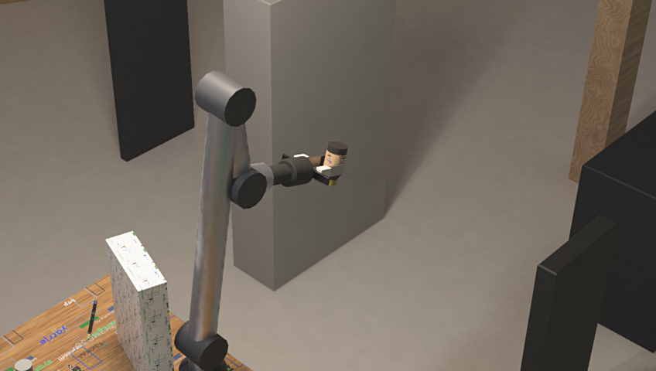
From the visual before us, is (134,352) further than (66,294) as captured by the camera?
No

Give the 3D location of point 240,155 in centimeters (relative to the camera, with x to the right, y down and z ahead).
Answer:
(-16.6, -5.6, 212.4)

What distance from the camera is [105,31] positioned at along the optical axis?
5.105 m

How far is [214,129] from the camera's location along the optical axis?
6.812 feet

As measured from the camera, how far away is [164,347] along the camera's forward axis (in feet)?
7.608

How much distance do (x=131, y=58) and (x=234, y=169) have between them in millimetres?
2022

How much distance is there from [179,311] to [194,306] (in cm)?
132.9

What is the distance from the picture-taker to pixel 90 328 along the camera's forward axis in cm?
251.6

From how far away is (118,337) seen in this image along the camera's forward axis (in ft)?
8.147

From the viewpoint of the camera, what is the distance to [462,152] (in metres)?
4.348

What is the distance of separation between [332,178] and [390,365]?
1.153 metres

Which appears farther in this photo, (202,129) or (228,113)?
(202,129)

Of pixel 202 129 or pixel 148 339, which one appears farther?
pixel 202 129

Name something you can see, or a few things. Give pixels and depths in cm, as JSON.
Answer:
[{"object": "bottle", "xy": [335, 157], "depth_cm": 238.0}]

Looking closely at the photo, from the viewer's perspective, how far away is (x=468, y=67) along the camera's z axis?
4.892 m

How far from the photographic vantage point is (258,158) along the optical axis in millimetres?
3402

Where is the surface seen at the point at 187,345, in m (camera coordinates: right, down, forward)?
(-0.290, 0.331, 2.317)

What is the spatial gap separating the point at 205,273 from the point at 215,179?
0.215 m
